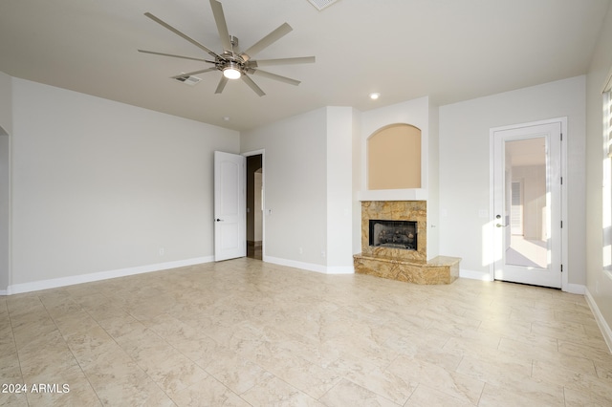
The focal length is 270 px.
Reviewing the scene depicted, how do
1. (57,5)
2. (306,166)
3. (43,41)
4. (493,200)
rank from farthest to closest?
(306,166)
(493,200)
(43,41)
(57,5)

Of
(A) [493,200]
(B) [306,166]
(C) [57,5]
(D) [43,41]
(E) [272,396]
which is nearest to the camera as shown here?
(E) [272,396]

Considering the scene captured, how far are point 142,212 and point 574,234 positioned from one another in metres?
6.86

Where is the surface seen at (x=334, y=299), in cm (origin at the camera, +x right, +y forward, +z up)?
(37, 361, -126)

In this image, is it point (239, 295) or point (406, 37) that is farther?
point (239, 295)

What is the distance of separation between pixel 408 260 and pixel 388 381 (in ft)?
9.44

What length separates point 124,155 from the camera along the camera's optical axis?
487 cm

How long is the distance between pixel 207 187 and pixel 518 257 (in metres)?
5.88

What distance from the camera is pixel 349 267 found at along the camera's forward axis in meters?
4.95

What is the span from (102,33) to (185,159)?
118 inches

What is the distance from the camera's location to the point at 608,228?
2.61m

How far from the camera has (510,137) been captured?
4.30 meters

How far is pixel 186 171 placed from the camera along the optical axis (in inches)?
225

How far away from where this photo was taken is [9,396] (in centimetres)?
183

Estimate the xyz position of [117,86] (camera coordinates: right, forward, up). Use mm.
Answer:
(-2814, 4098, 1746)

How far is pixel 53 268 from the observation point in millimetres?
4141

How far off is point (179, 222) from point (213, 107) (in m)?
2.39

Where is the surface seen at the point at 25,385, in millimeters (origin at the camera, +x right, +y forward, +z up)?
(-1974, 1934, -1281)

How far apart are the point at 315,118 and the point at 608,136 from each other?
12.5ft

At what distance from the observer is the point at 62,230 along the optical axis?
4.23 m

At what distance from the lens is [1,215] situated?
3793mm

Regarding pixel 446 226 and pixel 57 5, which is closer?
pixel 57 5

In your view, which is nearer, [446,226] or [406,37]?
[406,37]
